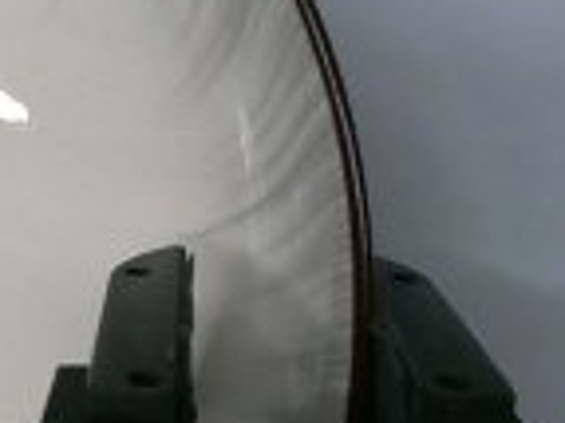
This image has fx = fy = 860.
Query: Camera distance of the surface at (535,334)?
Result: Close to 11.4 cm.
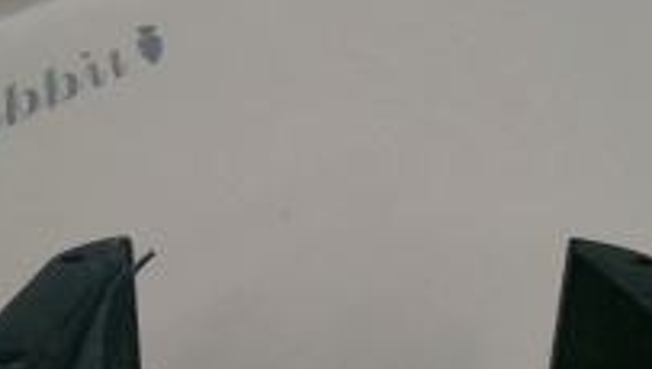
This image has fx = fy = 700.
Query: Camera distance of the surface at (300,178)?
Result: Close to 20.4 cm.
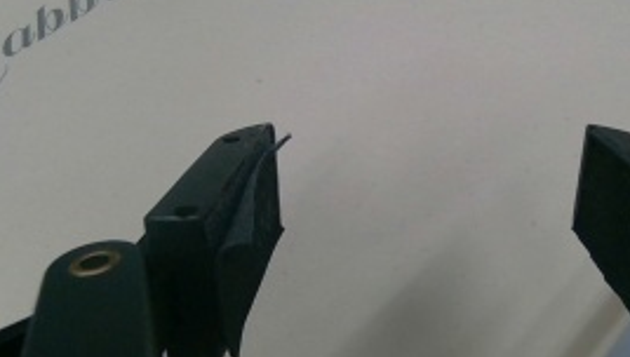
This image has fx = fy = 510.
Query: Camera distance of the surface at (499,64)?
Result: Close to 17.0 cm.
